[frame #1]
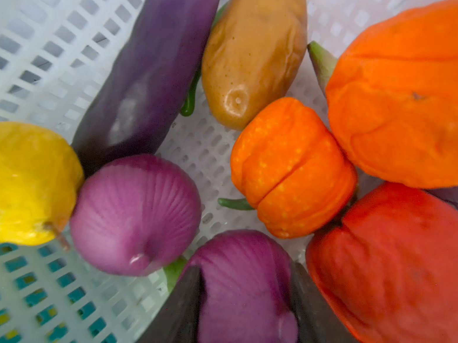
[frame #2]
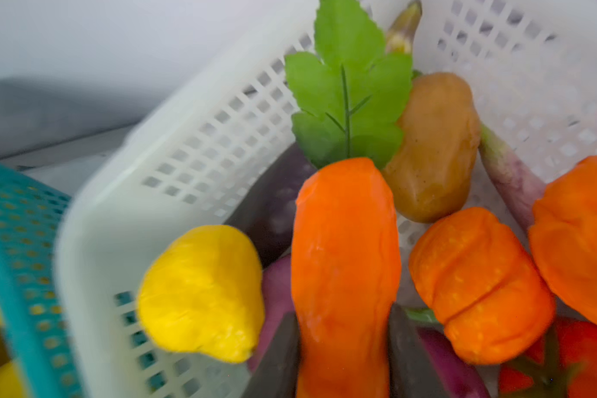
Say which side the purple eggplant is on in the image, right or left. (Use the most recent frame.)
right

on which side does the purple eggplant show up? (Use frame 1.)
left

